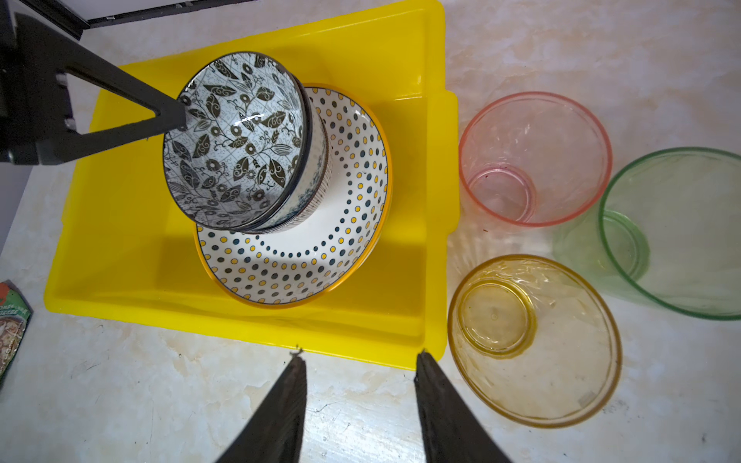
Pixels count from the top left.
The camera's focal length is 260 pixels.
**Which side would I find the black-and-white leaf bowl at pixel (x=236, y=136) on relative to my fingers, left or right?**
left

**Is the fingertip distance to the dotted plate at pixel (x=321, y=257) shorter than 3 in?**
no

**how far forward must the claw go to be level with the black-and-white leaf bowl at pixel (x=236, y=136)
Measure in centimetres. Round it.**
around 17 cm

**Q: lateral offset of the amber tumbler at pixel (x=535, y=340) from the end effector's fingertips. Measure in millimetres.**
right by 142 mm

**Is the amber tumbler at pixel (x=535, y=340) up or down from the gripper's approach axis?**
down

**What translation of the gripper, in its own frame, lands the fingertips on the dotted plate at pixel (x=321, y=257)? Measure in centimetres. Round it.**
left by 3 cm; down by 5 cm; forward by 14 cm

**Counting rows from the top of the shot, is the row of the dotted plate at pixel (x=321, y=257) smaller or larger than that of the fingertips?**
smaller

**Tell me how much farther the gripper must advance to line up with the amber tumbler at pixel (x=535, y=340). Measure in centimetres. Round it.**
around 8 cm

